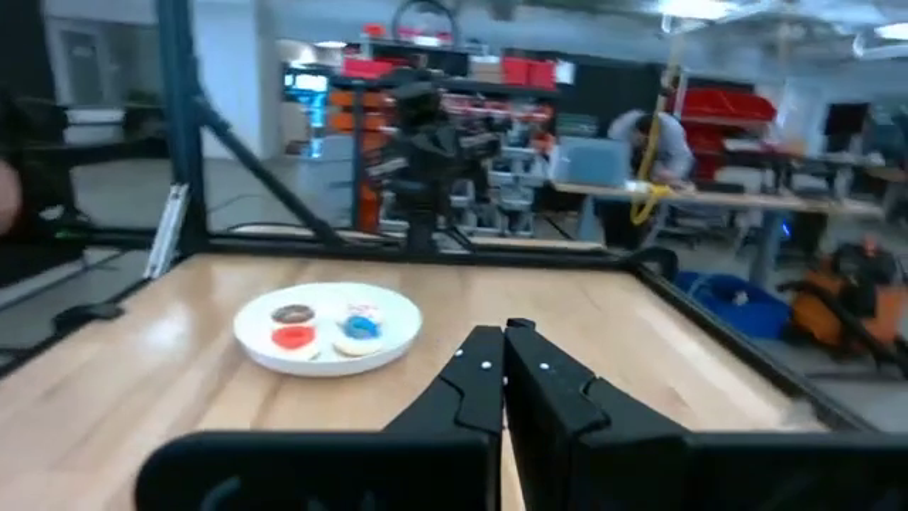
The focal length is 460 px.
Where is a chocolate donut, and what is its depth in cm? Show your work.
Location: (291, 314)
Edge pixels: (271, 315), (314, 315)
Size in pixels = 314 − 271 = 43 px
Actual size ≈ 4.5 cm
Depth = focal length × actual size ÷ size in pixels = 460 × 4.5 ÷ 43 = 48.1 cm
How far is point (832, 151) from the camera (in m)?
3.445
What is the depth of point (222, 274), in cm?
64.6
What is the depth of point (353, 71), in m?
2.524
